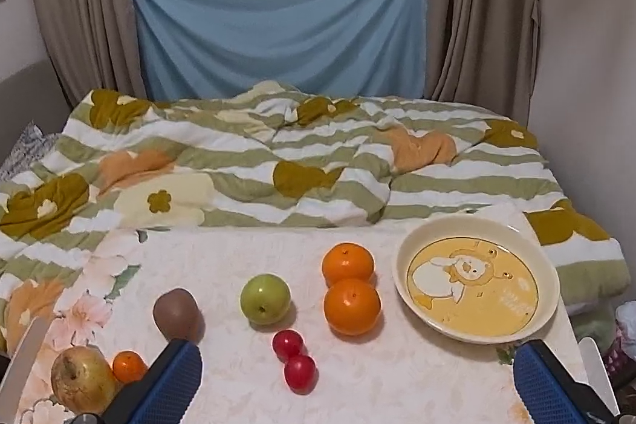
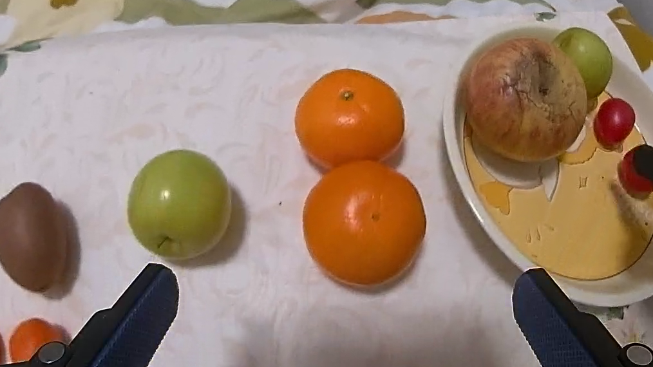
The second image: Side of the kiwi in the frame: left.
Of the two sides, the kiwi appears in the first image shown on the left.
